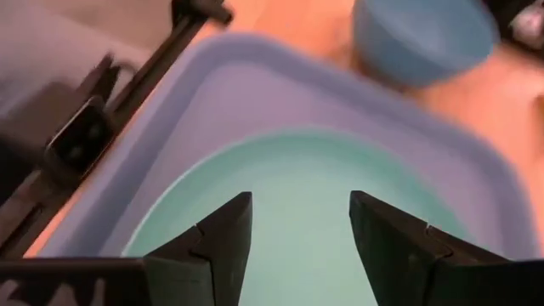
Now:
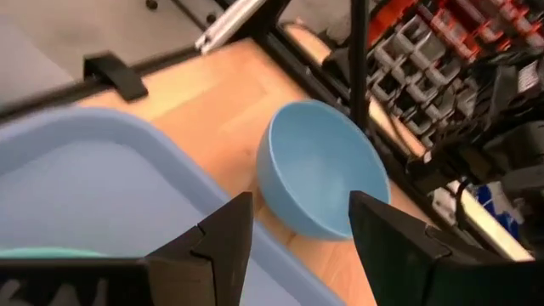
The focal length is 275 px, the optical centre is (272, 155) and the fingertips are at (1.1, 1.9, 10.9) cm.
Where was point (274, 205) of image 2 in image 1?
[382, 60]
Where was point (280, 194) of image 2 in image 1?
[390, 47]
